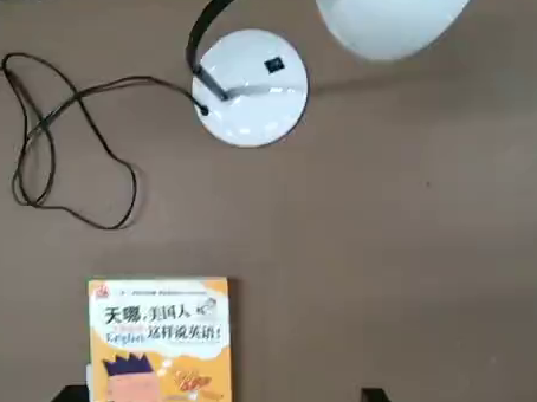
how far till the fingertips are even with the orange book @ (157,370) Roughly 39 centimeters
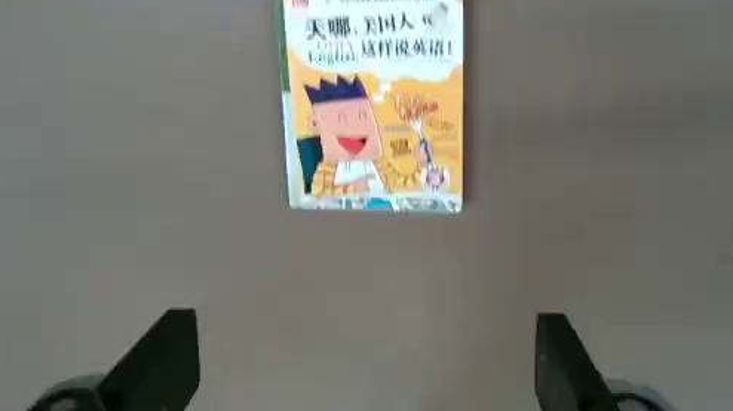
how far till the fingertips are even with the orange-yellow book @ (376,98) Roughly 44 centimeters
